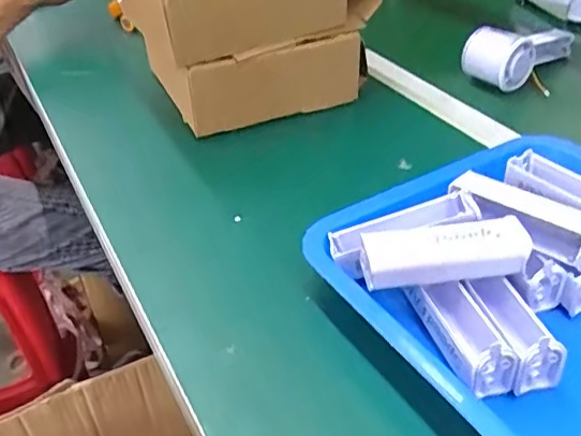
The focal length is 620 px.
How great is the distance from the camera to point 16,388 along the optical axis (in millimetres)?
1220

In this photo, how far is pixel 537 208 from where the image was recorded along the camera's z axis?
1.389 ft

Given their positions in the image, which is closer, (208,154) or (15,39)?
(208,154)

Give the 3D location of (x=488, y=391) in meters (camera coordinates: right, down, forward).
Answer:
(0.113, 0.099, 0.355)

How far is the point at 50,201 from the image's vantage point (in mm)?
932

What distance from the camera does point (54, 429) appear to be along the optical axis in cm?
77.9

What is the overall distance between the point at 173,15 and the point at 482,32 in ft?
1.118

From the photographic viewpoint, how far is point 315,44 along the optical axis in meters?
0.639

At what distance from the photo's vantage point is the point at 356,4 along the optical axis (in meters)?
0.651

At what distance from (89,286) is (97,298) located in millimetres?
31

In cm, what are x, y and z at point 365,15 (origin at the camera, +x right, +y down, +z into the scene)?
(7.8, -21.2, 65.2)

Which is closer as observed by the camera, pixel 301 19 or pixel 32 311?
pixel 301 19

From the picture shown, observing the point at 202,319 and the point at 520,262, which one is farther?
the point at 202,319

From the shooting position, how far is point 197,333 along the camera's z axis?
0.968m

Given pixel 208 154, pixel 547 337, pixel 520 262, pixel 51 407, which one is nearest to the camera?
pixel 547 337

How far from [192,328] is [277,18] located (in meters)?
0.492

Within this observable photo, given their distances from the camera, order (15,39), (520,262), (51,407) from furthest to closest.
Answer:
1. (15,39)
2. (51,407)
3. (520,262)

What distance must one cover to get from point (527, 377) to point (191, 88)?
40.4 cm

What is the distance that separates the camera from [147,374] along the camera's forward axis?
82.9 cm

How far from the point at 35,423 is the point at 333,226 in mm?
527

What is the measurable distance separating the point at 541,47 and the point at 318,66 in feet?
0.928

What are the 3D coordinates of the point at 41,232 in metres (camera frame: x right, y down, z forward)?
(-0.365, 0.021, 0.910)

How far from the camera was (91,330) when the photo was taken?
1.388m
